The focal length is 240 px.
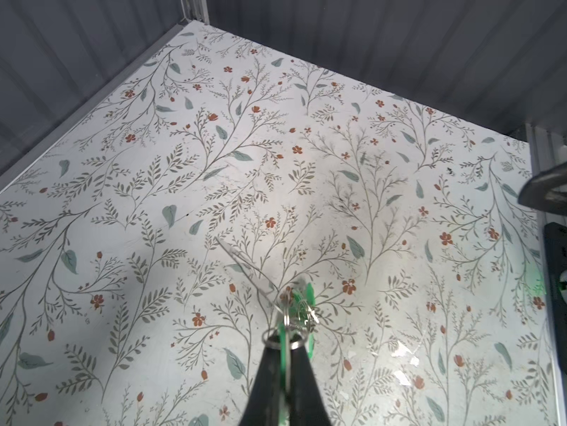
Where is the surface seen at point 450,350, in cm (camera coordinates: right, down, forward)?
(19.5, 15.0, 27.8)

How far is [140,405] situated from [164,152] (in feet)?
0.955

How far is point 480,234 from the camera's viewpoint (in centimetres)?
34.9

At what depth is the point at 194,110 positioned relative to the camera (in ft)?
1.306

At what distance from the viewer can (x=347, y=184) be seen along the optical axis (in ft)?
1.198

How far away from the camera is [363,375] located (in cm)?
26.0

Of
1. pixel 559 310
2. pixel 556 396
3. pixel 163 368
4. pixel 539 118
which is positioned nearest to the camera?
pixel 163 368

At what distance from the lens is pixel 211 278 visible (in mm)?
288

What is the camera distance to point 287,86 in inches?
17.51

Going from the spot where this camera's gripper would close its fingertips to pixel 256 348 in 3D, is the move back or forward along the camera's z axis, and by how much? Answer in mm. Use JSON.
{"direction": "forward", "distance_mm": 167}

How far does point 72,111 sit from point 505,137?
0.761m

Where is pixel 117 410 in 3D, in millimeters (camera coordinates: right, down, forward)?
(-158, 176, 228)

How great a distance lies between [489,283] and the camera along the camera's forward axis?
31.8 cm

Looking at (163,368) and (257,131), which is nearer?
(163,368)

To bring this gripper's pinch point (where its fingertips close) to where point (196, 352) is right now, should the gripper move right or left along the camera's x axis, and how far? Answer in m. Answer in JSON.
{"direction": "left", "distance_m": 0.091}

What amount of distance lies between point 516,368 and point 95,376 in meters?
0.459

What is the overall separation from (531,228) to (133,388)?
21.91 inches

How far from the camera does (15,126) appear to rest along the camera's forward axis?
0.335 meters

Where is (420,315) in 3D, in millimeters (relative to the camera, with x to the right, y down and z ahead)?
(168, 117, 292)

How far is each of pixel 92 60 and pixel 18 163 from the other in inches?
7.39

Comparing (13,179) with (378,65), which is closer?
(13,179)

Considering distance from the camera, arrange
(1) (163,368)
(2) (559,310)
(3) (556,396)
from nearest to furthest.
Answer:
(1) (163,368) → (3) (556,396) → (2) (559,310)

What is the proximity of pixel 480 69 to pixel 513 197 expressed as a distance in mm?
219

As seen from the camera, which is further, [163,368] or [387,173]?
[387,173]

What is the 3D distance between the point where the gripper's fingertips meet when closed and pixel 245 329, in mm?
192

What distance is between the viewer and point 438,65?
0.445 metres

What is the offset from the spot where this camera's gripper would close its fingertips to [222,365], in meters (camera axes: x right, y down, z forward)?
(-0.064, 0.099, 0.157)
